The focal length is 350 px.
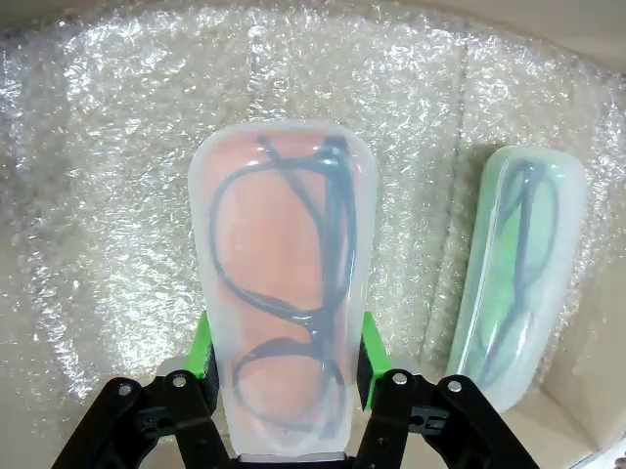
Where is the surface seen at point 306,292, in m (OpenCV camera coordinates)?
(-0.002, 0.017, 0.117)

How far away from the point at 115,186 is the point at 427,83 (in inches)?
5.74

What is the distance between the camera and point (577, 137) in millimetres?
156

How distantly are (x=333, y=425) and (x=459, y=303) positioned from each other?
0.097m

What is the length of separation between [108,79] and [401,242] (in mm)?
155

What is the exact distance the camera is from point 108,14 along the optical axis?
11.1 cm

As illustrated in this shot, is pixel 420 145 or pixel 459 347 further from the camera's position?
pixel 459 347

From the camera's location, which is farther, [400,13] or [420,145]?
[420,145]

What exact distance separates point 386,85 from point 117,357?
0.635 ft

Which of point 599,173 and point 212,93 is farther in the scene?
point 599,173

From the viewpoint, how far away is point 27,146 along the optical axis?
0.398ft

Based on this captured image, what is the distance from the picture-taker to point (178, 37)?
0.395 feet

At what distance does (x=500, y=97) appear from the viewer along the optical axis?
146mm

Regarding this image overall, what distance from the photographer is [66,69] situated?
0.116 metres

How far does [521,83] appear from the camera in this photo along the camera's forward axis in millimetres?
143

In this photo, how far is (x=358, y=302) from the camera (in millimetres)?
123

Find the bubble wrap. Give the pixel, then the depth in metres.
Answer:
[118, 147], 0.133 metres

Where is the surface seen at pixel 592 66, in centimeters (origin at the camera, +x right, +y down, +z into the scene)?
(15.5, -9.7, 13.4)
